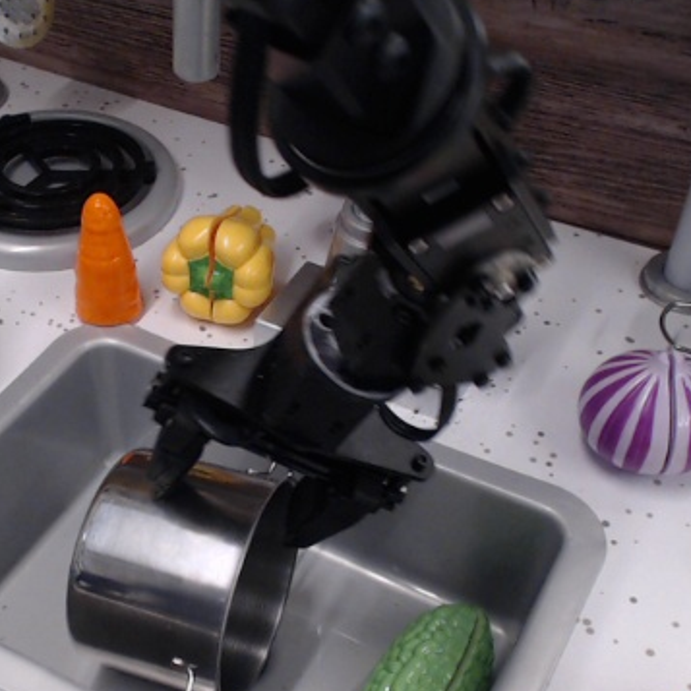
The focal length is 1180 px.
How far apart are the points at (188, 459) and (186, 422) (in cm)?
2.0
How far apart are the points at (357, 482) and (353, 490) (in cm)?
0.3
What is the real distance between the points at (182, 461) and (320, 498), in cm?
5.5
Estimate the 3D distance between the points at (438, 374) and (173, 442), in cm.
10.3
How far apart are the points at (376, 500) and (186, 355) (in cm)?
8.6
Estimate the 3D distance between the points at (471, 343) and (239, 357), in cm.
9.4
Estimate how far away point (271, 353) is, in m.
0.413
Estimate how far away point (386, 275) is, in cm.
34.0
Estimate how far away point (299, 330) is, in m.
0.397
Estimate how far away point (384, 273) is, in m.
0.341
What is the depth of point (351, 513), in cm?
42.6
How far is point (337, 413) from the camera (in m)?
0.385
